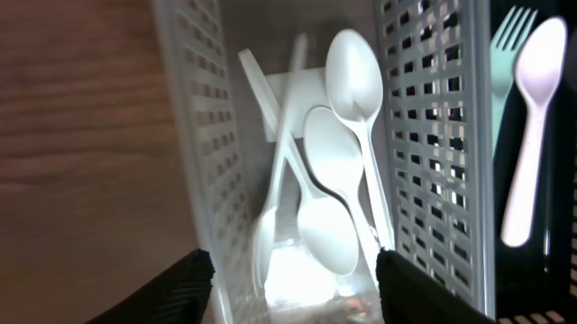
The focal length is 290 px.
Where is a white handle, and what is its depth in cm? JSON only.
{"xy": [517, 220], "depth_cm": 21.2}
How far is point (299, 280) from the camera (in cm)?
22.3
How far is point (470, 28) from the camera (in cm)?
11.7
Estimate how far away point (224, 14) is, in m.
0.19
